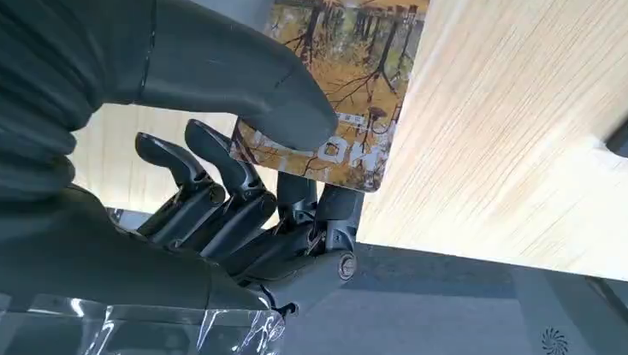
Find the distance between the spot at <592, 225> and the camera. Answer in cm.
32.5 cm.

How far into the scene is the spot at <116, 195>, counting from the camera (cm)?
23.3 cm.

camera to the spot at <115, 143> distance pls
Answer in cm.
21.1 cm.

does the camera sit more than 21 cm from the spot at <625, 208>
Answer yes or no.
Yes.

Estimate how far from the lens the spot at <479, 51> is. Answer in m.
0.202 m.

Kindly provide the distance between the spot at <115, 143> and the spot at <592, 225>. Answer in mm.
388 mm.

